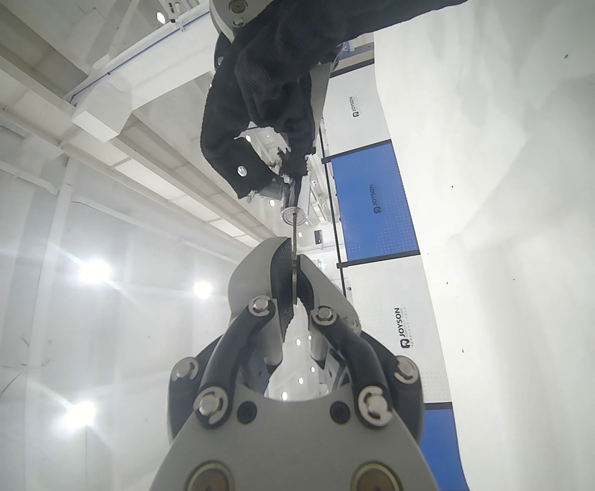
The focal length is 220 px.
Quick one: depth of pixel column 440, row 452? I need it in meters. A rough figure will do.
1.9 metres.
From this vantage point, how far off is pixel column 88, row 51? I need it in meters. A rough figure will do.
3.5 metres.
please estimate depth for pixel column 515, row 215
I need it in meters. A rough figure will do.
0.2 metres.
